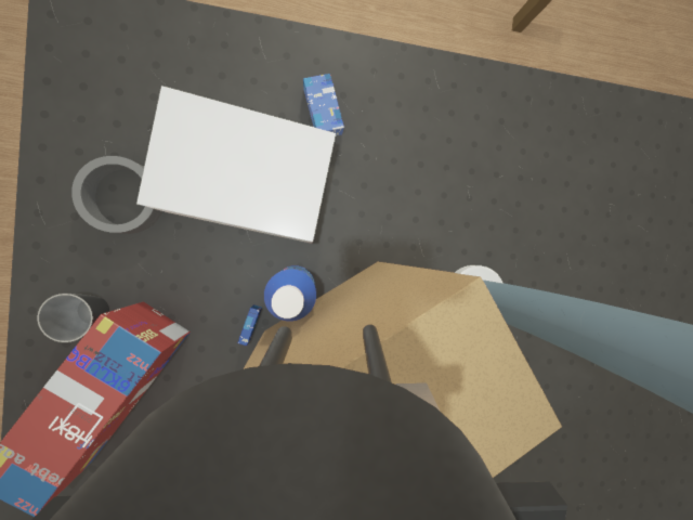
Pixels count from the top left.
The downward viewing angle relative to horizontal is 82°.
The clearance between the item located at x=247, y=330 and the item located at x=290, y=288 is 0.03 m.
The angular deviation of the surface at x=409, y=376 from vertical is 90°.
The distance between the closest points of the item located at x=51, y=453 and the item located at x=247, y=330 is 0.07 m.
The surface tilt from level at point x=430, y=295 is 90°.
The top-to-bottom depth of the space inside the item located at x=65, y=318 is 0.04 m.
